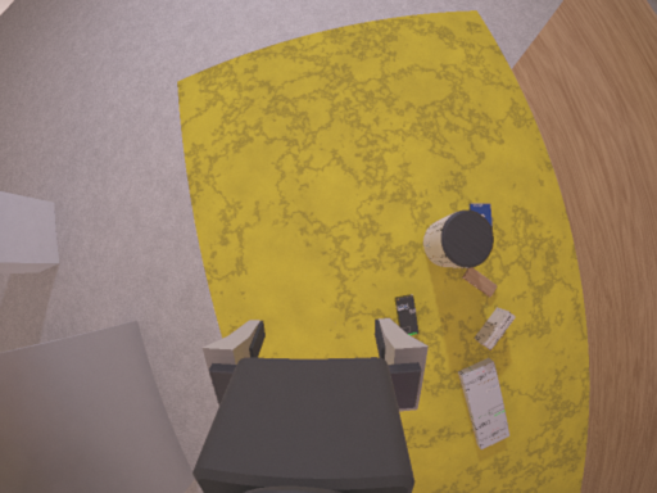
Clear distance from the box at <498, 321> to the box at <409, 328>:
10 cm
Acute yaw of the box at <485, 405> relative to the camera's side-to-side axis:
70 deg
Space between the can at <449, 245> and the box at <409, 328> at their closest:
6 cm
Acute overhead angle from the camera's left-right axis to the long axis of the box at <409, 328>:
80 deg
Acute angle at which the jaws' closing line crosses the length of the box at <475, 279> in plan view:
35 deg
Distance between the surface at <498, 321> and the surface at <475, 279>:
8 cm
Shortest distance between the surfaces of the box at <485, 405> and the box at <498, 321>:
3 cm
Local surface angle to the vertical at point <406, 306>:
90 deg
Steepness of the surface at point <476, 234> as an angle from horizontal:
0 deg
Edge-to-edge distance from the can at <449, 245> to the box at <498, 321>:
10 cm
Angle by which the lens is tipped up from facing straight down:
5 deg
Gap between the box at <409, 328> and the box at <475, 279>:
9 cm
